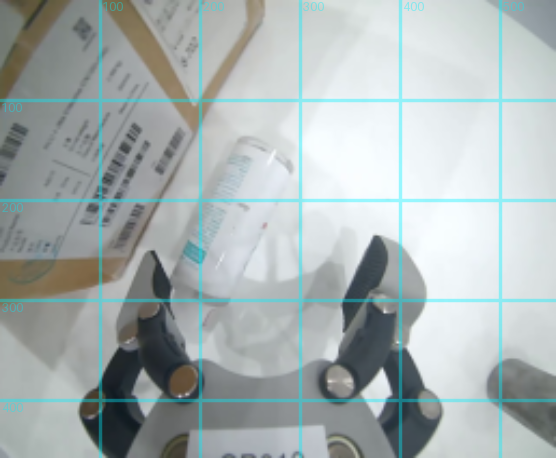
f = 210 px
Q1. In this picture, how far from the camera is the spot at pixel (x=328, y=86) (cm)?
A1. 16.0

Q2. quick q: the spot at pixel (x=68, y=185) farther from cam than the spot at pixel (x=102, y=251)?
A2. no

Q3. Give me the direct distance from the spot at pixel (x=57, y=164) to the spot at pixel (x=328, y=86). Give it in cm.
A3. 17.4

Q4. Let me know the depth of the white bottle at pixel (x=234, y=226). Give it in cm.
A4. 12.3

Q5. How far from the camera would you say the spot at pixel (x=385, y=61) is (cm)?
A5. 15.9

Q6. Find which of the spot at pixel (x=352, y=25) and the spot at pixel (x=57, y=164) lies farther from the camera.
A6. spot at pixel (x=352, y=25)

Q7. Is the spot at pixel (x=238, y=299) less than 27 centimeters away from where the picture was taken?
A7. yes

